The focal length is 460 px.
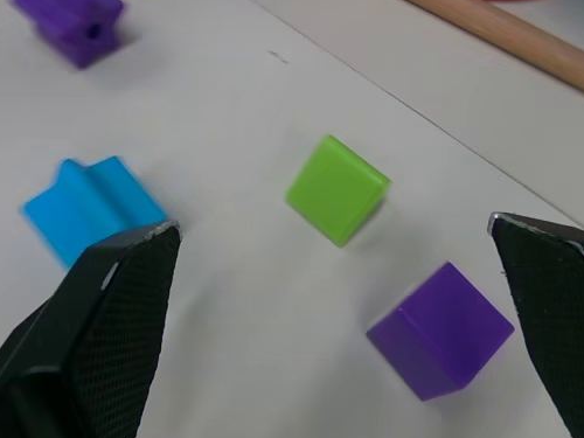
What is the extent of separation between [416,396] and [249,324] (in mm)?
59

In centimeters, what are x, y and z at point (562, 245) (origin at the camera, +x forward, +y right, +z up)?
(7.7, 4.5, -0.4)

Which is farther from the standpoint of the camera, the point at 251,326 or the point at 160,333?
the point at 251,326

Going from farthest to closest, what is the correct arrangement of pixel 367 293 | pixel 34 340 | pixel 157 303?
pixel 367 293 > pixel 157 303 > pixel 34 340

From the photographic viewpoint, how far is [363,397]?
14.6 cm

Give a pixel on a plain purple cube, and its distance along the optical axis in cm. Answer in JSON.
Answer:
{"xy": [440, 328], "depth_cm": 13.0}

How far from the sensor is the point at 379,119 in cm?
21.3

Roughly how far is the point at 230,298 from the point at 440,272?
6.8cm

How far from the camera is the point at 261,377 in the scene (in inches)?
5.60

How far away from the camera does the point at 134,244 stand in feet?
0.26

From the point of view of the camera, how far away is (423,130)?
0.22 metres

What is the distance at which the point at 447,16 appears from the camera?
26.8cm

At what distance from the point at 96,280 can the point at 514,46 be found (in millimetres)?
275

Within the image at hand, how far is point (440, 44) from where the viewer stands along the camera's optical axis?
256 millimetres

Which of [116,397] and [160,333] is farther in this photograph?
[160,333]

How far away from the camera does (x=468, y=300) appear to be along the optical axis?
13.5 centimetres

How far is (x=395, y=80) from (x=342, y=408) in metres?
0.16

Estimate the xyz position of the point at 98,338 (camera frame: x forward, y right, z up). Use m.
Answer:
(0.063, -0.027, -0.016)
